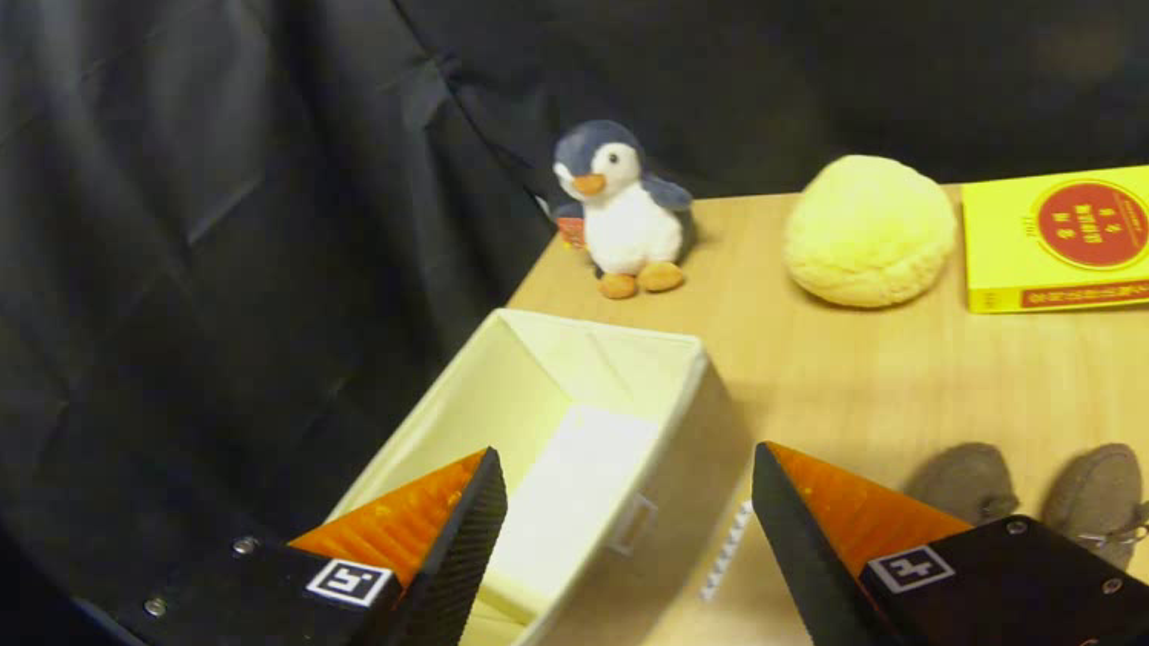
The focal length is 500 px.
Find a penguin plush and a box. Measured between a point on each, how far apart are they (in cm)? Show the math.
Penguin plush: at (640, 227), depth: about 55.2 cm
Box: at (591, 396), depth: about 42.8 cm
Difference across the image: about 18.3 cm
Depth difference = 55.2 - 42.8 = 12.4 cm
Straight-line distance = sqrt(difference across the image^2 + depth difference^2) = sqrt(18.3^2 + 12.4^2) = 22.1 cm
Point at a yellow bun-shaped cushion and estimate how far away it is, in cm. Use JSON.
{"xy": [872, 224], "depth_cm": 39.2}
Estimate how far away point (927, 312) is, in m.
0.41
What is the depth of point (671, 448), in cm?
26.0
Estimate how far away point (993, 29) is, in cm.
40.2
